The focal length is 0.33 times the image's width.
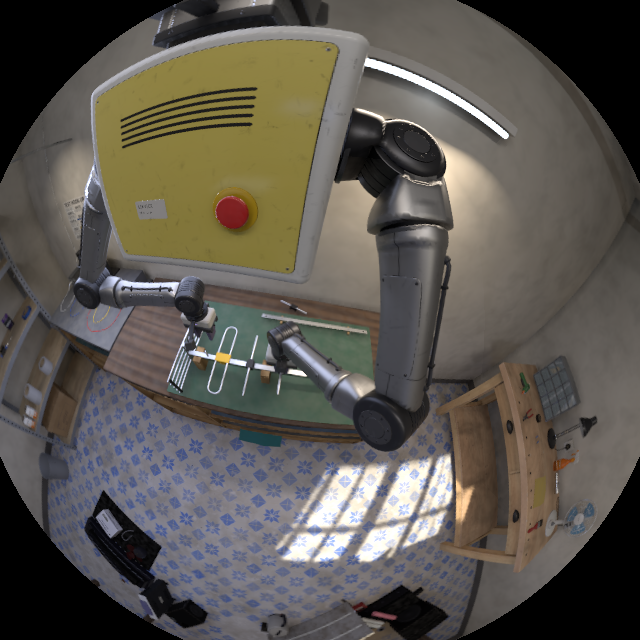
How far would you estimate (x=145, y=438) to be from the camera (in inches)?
40.17

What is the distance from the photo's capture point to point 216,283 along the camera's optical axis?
38.28 inches

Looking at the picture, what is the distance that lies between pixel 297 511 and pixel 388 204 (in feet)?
5.429

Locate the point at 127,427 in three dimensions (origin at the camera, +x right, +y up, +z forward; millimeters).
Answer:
(-1539, -859, 1006)

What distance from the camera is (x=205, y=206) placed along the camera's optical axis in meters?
0.162

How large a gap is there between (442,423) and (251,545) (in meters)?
1.890

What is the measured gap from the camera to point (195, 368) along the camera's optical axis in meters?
0.692

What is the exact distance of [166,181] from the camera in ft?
0.443

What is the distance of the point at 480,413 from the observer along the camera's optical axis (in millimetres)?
1422

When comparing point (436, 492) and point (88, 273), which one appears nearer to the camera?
point (88, 273)

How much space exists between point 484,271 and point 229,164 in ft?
3.633

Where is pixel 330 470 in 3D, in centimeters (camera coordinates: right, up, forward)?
(7.5, -107.7, 123.2)

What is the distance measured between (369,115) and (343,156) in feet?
0.219

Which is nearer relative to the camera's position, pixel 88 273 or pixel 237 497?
pixel 88 273

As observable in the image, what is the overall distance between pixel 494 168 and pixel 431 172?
26.46 inches

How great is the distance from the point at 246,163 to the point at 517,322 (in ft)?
5.823

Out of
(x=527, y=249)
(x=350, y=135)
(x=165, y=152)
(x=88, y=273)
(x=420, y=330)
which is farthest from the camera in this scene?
(x=527, y=249)

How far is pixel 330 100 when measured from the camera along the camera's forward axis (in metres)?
0.091

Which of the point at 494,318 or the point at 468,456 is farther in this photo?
the point at 468,456

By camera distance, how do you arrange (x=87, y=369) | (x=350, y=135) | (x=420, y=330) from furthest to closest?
(x=87, y=369) > (x=420, y=330) > (x=350, y=135)

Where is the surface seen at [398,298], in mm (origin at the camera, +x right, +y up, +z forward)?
(92, 25, 233)

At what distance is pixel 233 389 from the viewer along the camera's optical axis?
0.683m

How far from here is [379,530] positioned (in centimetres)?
94.4
